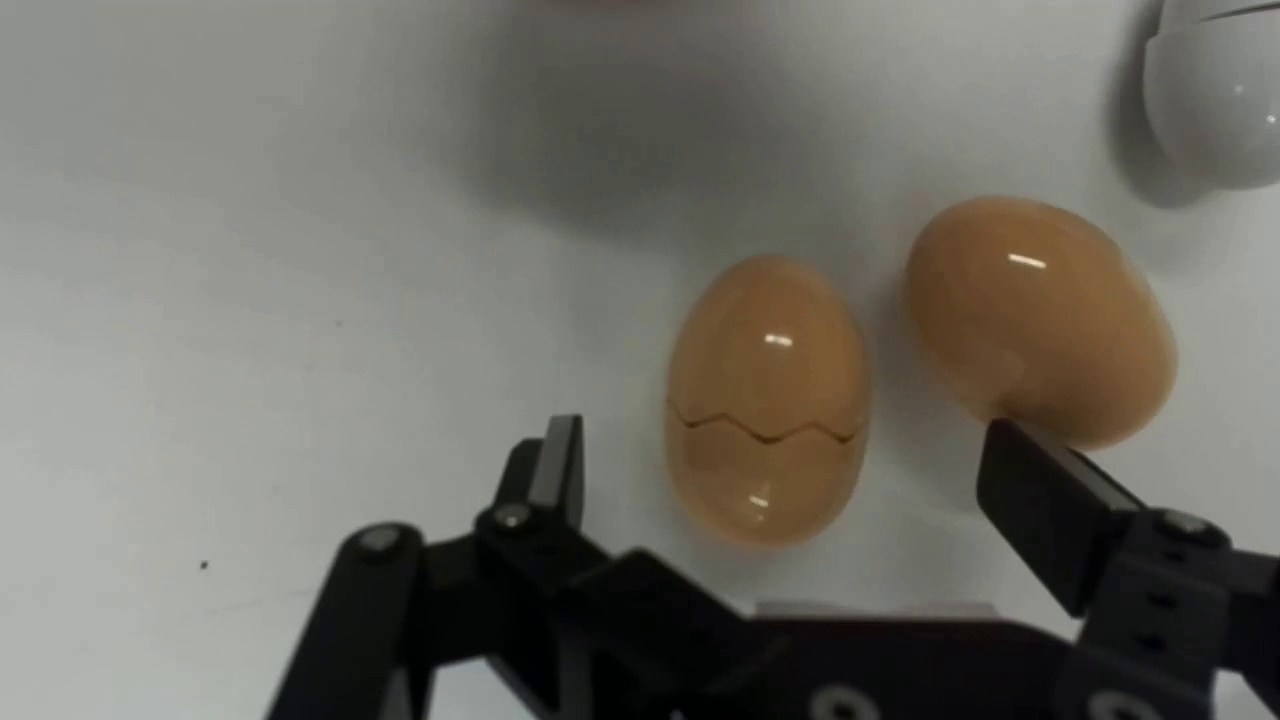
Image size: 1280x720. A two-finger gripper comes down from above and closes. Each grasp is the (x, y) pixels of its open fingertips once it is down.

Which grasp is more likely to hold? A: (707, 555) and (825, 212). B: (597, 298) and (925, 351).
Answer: A

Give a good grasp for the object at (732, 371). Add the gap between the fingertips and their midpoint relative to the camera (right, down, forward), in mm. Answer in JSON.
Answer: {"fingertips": [[615, 378], [887, 398]], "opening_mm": 64, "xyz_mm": [26, 7, 172]}

